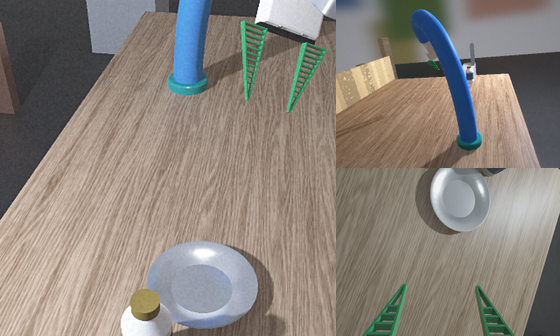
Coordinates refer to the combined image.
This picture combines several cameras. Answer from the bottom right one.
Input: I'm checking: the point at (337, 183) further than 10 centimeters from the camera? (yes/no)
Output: yes
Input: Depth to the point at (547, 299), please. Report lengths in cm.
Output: 162.9 centimeters
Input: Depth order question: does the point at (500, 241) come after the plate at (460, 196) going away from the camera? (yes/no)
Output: yes
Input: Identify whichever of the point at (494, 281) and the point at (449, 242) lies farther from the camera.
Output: the point at (494, 281)
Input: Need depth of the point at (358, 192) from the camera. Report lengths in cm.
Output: 26.9 centimeters
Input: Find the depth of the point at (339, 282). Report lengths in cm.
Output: 26.3 centimeters
